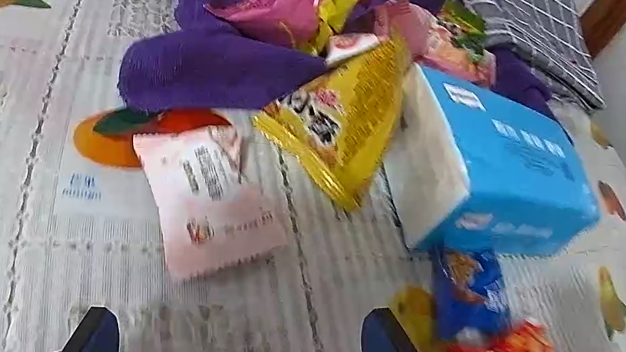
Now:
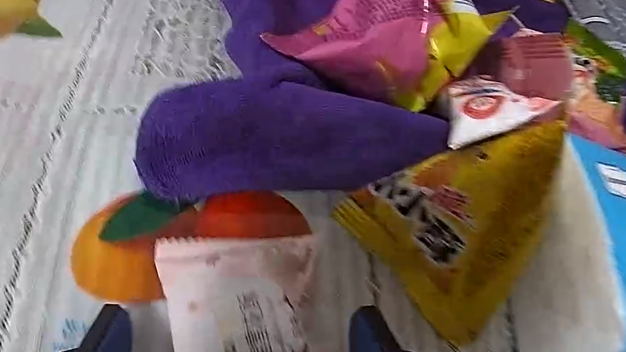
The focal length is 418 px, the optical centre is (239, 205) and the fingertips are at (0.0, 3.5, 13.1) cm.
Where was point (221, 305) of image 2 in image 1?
[183, 158]
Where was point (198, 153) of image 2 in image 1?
[161, 81]
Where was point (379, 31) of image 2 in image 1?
[282, 1]
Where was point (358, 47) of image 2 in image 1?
[268, 12]
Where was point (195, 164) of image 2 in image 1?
[158, 88]
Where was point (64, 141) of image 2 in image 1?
[62, 75]
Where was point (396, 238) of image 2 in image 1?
[294, 133]
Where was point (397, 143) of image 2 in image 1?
[293, 73]
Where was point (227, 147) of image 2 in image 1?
[180, 77]
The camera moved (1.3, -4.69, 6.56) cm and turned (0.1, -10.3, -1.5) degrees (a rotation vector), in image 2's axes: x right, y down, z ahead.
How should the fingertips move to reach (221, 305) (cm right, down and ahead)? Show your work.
Match in image 1: (183, 158)
Lens distortion: small
Without the rotation = (183, 158) rotated by (-0.1, 10.3, 1.5) degrees = (260, 159)
Disparity in y = 159 - 305 = -146 px
Pixels from centre = 159 - 205 = -46 px
Depth = (focal length * move down - pixels from centre * move ahead) / disparity = (418 * (-4.69) - (-46) * 6.56) / (-146) = (-1960.42 - (-301.76)) / (-146) = -1658.66 / (-146) = 11.4 cm
Right of the camera = (x - centre x) * depth / focal length = (221 - 239) * 11.4 / 418 = -0.5 cm
Down from the camera = (y - centre y) * depth / focal length = (305 - 205) * 11.4 / 418 = 2.7 cm
Offset = (right, down, depth) - fingertips = (-0.5, 2.7, 11.4) - (0.0, 3.5, 13.1) = (-0.5, -0.8, -1.7) cm
Between the fingers? maybe
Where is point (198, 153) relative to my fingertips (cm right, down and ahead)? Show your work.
Match in image 1: (161, 81)
Lens distortion: too large to triangulate
Depth ~ 13.7 cm
Right of the camera = (x - centre x) * depth / focal length = (198 - 239) * 13.7 / 418 = -1.3 cm
Down from the camera = (y - centre y) * depth / focal length = (153 - 205) * 13.7 / 418 = -1.7 cm
Offset = (right, down, depth) - fingertips = (-1.3, -1.7, 13.7) - (0.0, 3.5, 13.1) = (-1.3, -5.2, 0.6) cm
Between the fingers? no
